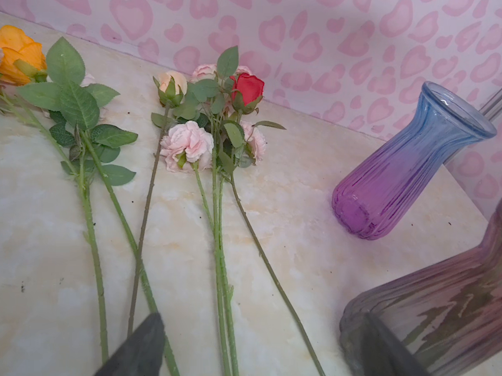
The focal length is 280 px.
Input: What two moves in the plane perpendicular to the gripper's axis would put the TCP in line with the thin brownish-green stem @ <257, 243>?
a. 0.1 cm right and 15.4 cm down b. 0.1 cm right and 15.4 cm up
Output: a.
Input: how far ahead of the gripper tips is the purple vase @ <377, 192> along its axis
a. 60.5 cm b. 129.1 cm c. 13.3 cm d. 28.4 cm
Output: d.
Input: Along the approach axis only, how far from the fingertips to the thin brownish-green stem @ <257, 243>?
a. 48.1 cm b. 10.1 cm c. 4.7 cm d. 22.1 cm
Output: d.
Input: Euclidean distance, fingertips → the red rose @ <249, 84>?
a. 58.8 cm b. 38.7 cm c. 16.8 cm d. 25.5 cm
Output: b.
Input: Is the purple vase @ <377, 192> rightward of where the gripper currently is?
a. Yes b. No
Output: a.
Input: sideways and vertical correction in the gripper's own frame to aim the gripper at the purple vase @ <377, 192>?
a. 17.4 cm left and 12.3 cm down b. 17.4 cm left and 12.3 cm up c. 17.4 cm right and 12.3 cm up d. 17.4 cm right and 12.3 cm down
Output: d.
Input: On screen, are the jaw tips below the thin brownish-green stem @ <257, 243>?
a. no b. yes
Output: b.
